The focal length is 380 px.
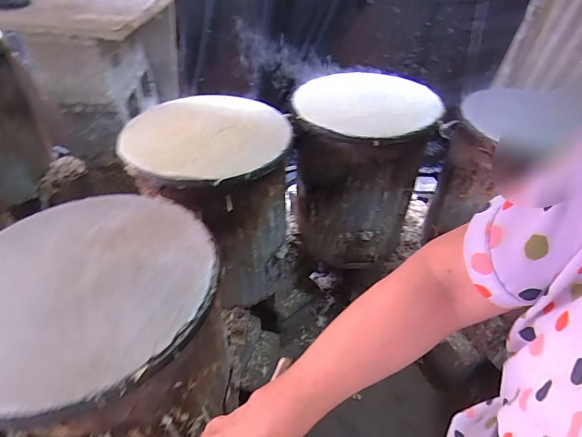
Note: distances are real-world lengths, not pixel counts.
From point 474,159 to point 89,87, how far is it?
1.039 metres

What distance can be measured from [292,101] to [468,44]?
1.204 metres

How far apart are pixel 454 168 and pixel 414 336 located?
852 millimetres

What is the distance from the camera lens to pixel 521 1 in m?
1.708

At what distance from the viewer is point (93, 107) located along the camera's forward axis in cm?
108.7

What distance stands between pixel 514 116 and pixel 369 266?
0.587 metres

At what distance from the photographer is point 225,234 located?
878 mm

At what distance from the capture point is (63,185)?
1397mm

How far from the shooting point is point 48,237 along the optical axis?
0.594 m

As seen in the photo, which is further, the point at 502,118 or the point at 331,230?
the point at 331,230

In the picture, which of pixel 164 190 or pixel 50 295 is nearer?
pixel 50 295

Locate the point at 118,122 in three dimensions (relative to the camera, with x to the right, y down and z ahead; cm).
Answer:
(-52.2, -29.2, 114.7)

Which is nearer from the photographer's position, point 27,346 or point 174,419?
point 27,346

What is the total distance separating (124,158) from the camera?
2.628ft

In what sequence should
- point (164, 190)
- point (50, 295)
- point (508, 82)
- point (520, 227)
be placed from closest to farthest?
point (520, 227), point (50, 295), point (164, 190), point (508, 82)

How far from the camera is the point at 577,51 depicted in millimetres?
1244

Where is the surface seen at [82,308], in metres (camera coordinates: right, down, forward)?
(-0.276, 0.119, 0.502)

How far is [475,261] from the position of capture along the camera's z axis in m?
0.284

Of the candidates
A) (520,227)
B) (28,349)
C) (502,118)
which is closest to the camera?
(520,227)

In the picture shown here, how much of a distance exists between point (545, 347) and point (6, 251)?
67.7 cm

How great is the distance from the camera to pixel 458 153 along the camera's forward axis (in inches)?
39.82

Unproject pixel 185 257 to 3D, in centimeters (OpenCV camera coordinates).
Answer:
(-16.1, 5.9, 57.7)

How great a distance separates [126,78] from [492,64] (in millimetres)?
1650
